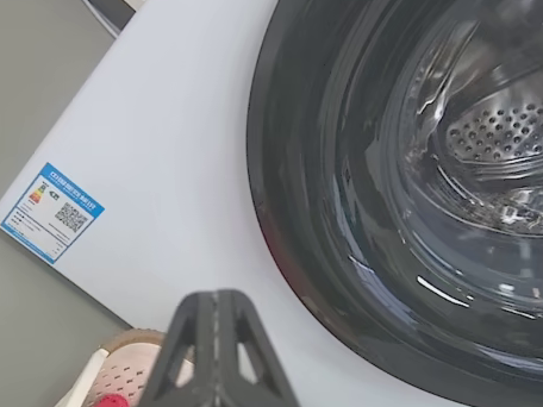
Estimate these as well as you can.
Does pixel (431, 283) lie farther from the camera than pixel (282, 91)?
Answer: yes
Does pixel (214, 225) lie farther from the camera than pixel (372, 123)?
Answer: yes
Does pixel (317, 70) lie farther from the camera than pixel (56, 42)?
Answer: no
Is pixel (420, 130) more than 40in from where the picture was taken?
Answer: no
